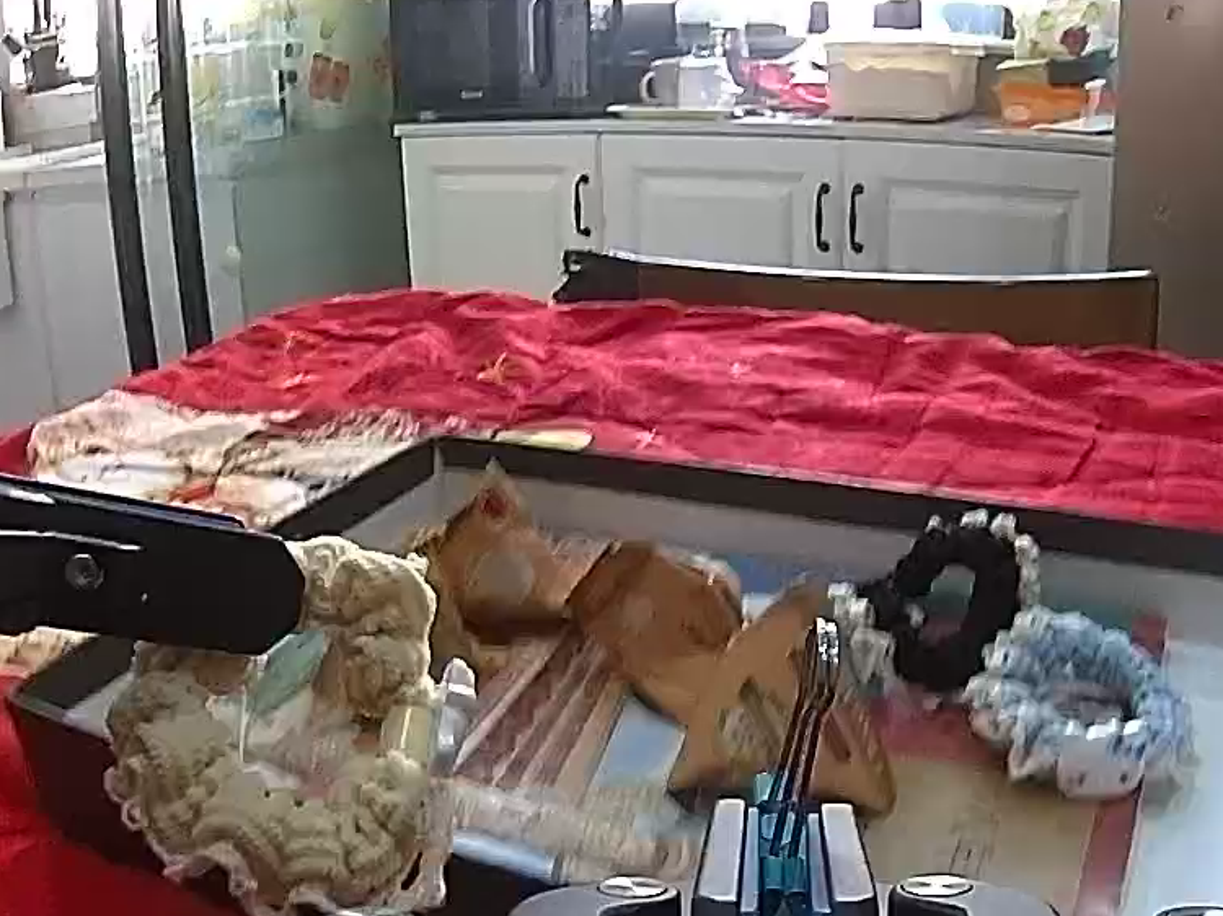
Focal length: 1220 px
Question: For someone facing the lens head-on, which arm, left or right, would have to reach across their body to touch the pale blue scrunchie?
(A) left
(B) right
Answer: B

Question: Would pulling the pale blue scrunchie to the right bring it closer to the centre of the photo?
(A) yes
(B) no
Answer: B

